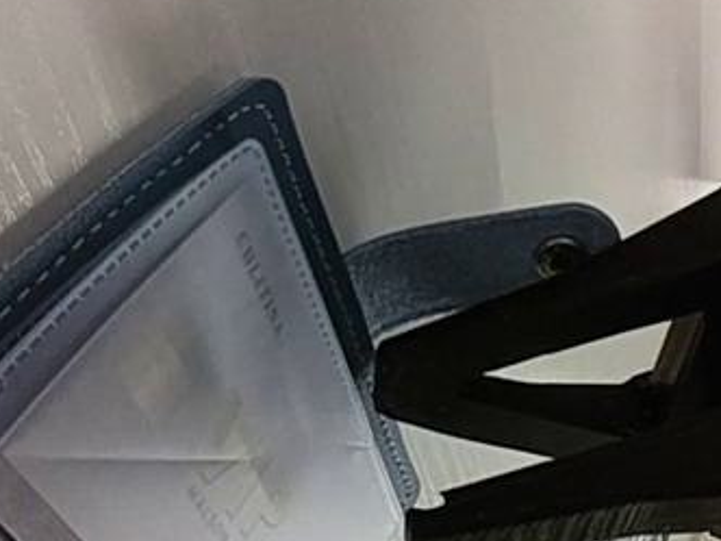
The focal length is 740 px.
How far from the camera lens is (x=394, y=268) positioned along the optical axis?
0.132 m

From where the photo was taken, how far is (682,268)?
0.119 metres

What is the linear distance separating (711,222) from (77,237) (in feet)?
0.347

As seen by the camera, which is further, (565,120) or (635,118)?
(635,118)

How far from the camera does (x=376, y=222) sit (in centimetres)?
14.5

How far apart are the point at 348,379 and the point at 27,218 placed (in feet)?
0.211

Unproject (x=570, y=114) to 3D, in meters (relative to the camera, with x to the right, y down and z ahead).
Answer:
(0.065, -0.050, 0.223)

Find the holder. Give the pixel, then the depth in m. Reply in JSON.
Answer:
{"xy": [127, 207], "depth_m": 0.089}

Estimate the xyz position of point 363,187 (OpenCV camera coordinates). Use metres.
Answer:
(0.001, -0.015, 0.139)

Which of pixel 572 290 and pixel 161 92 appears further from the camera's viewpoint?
pixel 572 290

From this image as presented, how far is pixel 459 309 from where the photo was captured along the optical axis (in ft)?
0.451

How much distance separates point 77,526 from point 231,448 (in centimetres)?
2.8

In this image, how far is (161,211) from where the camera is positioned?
8.8 cm

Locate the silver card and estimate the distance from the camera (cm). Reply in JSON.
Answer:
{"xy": [192, 446], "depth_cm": 9.8}

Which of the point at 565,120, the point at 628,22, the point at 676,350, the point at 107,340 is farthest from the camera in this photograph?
the point at 628,22

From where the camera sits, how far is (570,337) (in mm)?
124

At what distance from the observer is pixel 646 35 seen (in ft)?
0.938

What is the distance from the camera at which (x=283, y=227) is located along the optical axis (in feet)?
0.352
